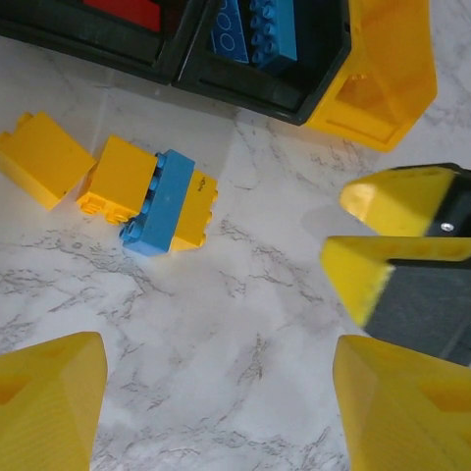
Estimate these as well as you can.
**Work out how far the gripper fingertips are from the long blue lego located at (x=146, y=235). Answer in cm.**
The Euclidean distance from the gripper fingertips to the long blue lego located at (x=146, y=235) is 14.0 cm.

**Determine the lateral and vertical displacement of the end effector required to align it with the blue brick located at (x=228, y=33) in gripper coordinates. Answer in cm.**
The sideways and vertical offset from the gripper's axis to the blue brick located at (x=228, y=33) is 0.3 cm right and 6.2 cm up.

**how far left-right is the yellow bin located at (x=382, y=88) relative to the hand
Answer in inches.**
For the fingers to line up with the yellow bin located at (x=382, y=88), the hand should shift 6.3 in right.

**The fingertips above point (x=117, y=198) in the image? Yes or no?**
No.

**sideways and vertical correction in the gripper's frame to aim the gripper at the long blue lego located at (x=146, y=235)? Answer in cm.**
In gripper coordinates, pointing the fingers straight at the long blue lego located at (x=146, y=235) calls for a shift of 4.4 cm left and 3.9 cm down.

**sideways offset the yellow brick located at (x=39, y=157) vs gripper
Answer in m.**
Lining my fingers up with the yellow brick located at (x=39, y=157) takes a sideways move of 0.095 m left.

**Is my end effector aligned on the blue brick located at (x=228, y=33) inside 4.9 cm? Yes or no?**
no

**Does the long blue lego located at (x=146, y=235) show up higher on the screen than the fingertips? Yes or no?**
Yes.

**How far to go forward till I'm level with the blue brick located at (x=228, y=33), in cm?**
Along where the gripper points, the separation between its tips and the blue brick located at (x=228, y=33) is 25.6 cm.

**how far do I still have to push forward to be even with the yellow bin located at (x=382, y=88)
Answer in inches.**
Depth-wise, along the approach, the yellow bin located at (x=382, y=88) lies in front of the fingers by 13.3 in.

